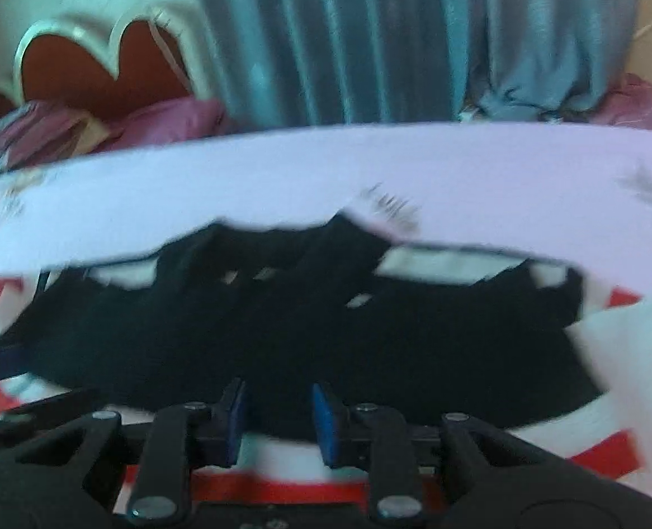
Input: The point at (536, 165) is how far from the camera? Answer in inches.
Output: 11.6 inches
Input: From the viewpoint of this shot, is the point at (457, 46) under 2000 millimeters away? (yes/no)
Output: Yes
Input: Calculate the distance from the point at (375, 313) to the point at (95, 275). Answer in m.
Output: 0.203 meters
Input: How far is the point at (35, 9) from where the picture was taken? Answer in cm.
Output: 118.8 centimeters
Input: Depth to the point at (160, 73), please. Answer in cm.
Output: 133.2 centimeters
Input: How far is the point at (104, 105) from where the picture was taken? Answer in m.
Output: 1.429 meters
